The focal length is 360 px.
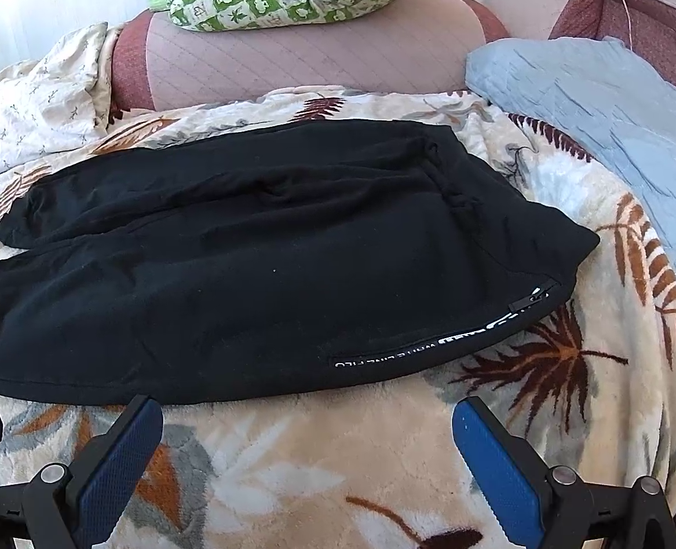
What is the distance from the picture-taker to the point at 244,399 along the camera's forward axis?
0.164 m

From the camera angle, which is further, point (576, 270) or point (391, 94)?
point (391, 94)

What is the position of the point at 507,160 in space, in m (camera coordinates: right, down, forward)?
(0.198, -0.133, 0.366)

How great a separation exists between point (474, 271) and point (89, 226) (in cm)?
31.4

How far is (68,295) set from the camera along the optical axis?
0.198 meters

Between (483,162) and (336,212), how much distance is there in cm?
17.9

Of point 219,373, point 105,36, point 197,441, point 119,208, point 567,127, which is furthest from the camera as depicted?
point 105,36

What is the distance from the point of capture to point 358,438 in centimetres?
15.5

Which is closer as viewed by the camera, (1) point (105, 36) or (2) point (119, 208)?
(2) point (119, 208)

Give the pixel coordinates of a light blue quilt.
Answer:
(647, 174)

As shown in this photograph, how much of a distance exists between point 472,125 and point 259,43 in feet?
1.192

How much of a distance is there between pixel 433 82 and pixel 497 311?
0.527m

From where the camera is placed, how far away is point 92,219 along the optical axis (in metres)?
0.261

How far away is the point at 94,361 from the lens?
0.167m

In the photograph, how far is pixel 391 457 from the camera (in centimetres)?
14.8

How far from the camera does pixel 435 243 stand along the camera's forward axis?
235 millimetres

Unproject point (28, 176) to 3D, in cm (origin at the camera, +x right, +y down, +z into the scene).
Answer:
(-45.2, -15.7, 36.5)

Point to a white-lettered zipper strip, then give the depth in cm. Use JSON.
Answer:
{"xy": [445, 341], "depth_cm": 17.9}

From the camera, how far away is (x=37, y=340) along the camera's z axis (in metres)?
0.170

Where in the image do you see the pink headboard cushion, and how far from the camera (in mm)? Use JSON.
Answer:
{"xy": [301, 51], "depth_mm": 510}
